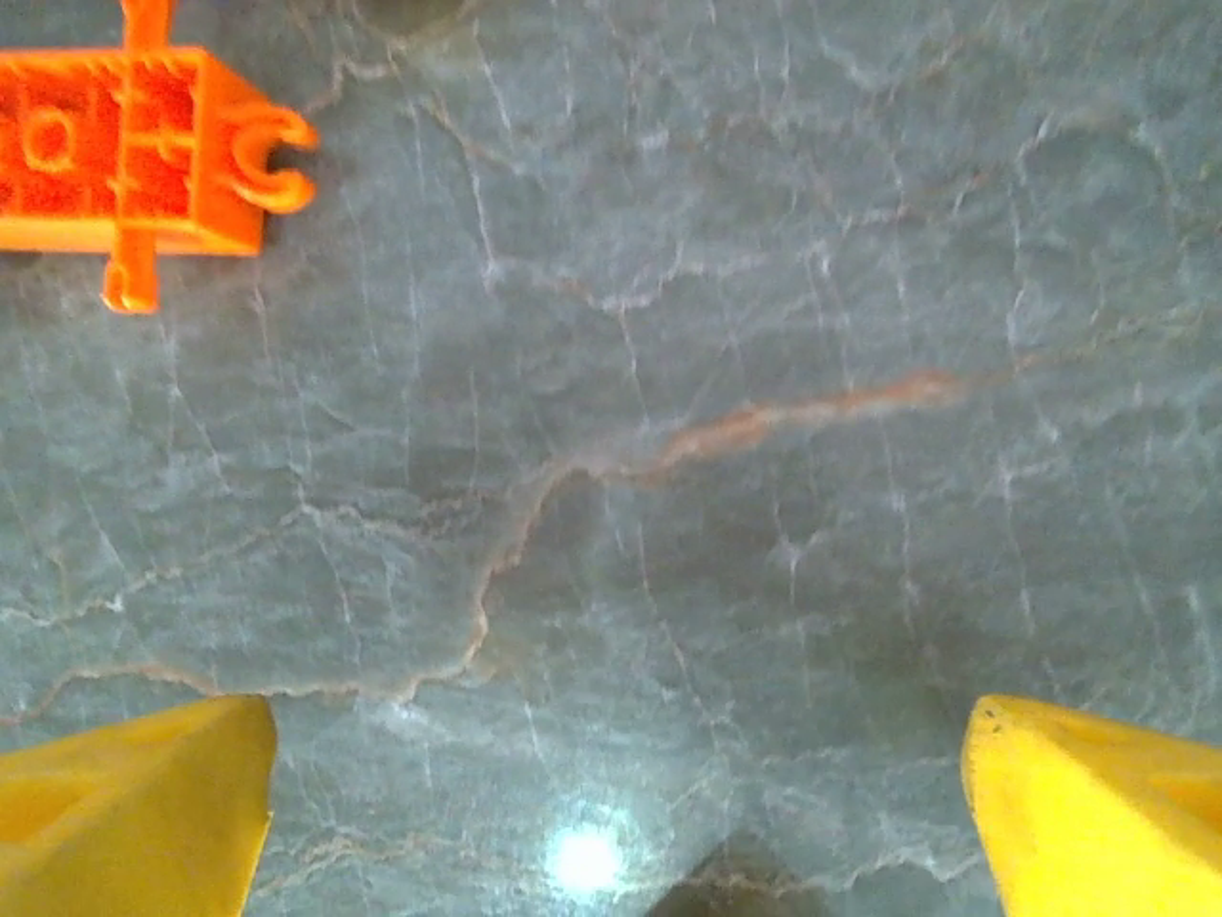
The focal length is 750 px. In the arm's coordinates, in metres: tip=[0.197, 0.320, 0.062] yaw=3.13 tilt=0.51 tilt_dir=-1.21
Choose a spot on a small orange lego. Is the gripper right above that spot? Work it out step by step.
Small orange lego: pixel (138, 144)
Spot straight below the gripper: (670, 644)
Gap right in the image ≈ -0.093 m
Gap up in the image ≈ 0.091 m
Image right, in the arm's axes = (cos(yaw), sin(yaw)) = (cos(3.13), sin(3.13)) = (-1.000, 0.012)
Image up, in the arm's axes = (-sin(yaw), cos(yaw)) = (-0.012, -1.000)
Move = gap right * image right + gap up * image up = -0.093 * (-1.000, 0.012) + 0.091 * (-0.012, -1.000) = (0.092, -0.092) m
Goal = tip + move = (0.197, 0.320) + (0.092, -0.092) = (0.289, 0.228) m
Length of the move = sqrt(0.092^2 + (-0.092)^2) = 0.130 m
Lined up (within 0.02 m)? 0.130 >= 0.02, so no
